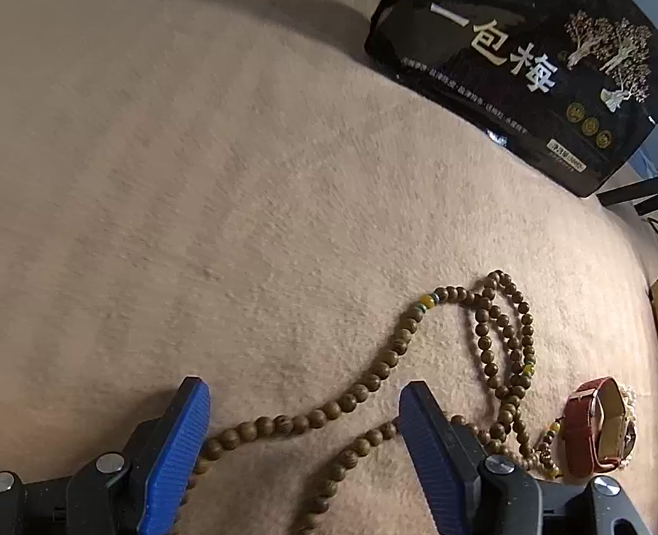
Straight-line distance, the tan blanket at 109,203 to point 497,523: 6.1in.
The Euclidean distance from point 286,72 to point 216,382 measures 6.7in.
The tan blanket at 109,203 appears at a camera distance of 5.2in.
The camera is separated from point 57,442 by 3.6in.
